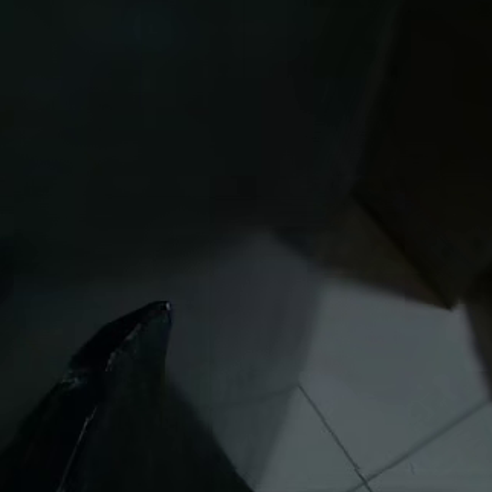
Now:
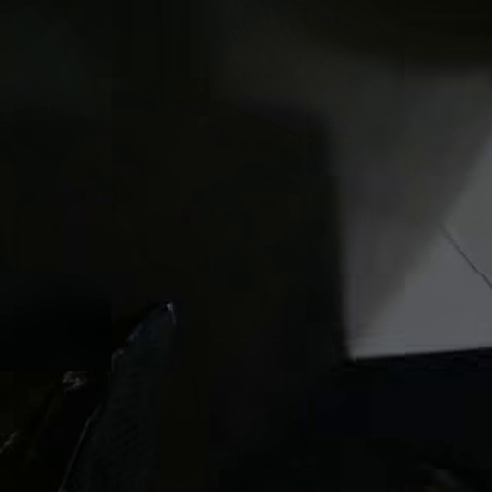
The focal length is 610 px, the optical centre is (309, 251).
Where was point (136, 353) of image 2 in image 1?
on the gripper
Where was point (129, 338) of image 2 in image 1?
on the gripper
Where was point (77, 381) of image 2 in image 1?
on the gripper
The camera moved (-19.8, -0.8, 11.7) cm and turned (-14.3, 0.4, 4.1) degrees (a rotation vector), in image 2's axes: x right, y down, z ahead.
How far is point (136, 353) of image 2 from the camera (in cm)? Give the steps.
Same point in image 1: it moves with the camera, so can't triangulate
Depth by eye ~ 9.9 cm
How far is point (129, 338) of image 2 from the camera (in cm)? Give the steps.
Same point in image 1: it moves with the camera, so can't triangulate
Depth by eye ~ 9.8 cm
